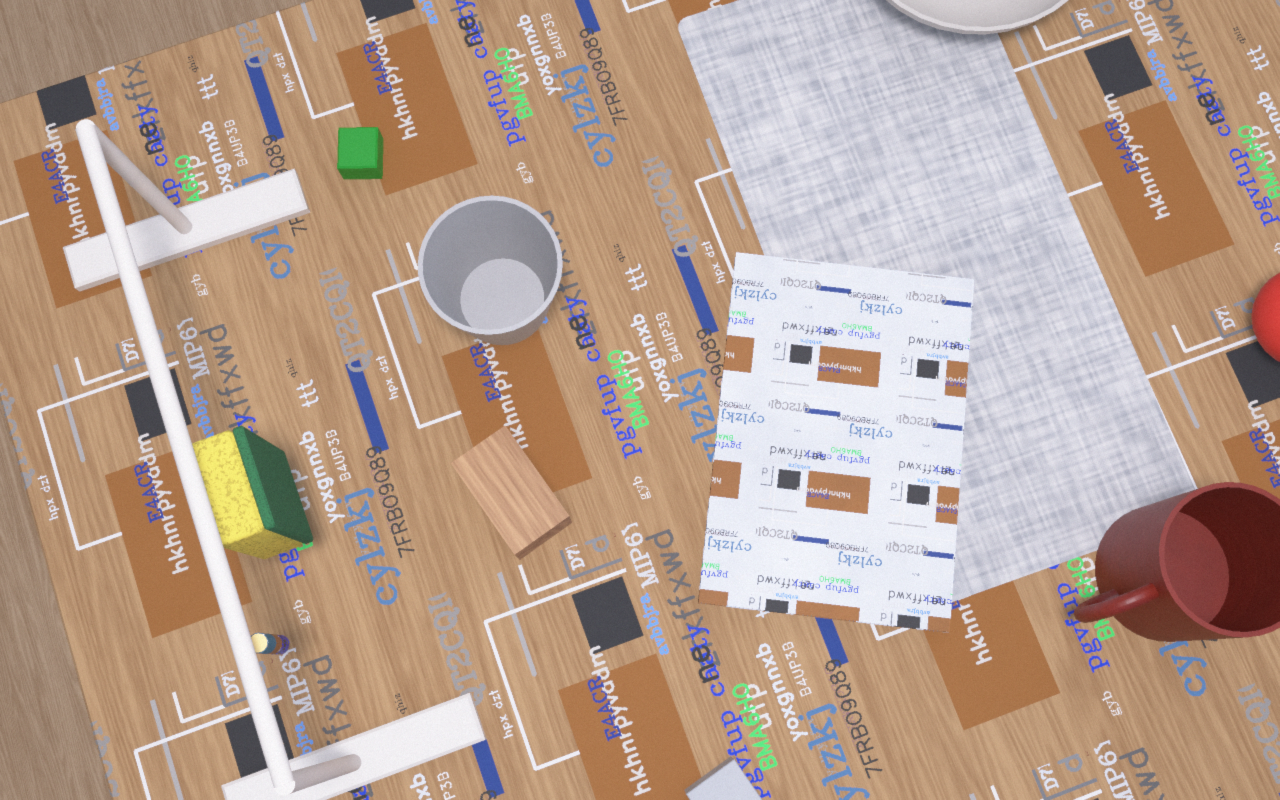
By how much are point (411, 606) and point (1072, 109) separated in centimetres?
55.6

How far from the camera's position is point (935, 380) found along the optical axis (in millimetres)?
864

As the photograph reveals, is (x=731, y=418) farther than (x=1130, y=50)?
No

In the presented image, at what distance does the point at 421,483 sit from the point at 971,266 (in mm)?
391

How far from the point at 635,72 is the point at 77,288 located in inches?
15.75

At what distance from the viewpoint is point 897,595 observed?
0.837m

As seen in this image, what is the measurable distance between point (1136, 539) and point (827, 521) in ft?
0.603

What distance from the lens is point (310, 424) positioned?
870mm

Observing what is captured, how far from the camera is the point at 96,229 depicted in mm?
896

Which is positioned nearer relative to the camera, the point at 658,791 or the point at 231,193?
the point at 658,791

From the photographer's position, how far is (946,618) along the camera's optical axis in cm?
83.4

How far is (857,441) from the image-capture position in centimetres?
85.6

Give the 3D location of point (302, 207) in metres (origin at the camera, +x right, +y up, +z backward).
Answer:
(-0.225, 0.128, -0.888)

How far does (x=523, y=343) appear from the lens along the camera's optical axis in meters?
0.881

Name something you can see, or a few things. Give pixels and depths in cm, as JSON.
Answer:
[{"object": "cup", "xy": [491, 268], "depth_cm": 88.7}, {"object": "mug", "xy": [1201, 566], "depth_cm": 84.9}]

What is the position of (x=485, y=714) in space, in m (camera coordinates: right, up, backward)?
(-0.096, -0.196, -0.833)

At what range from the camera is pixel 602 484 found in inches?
33.96

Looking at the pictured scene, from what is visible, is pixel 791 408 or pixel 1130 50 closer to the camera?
pixel 791 408
